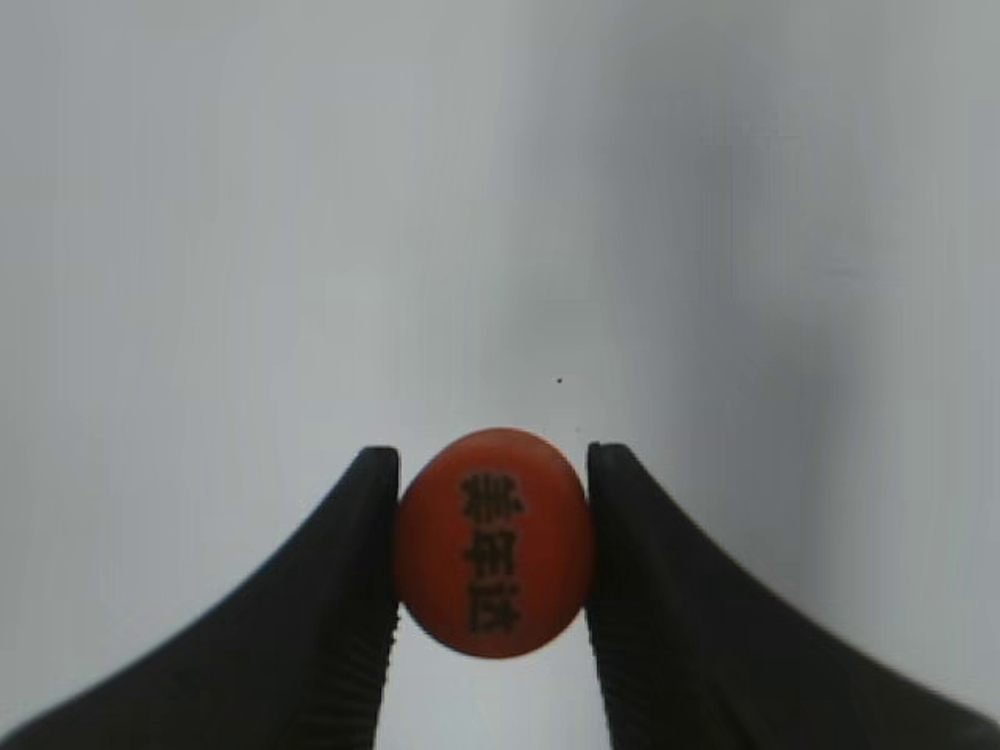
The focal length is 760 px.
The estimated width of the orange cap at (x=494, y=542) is 0.026 metres.
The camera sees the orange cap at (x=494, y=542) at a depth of 0.098 metres.
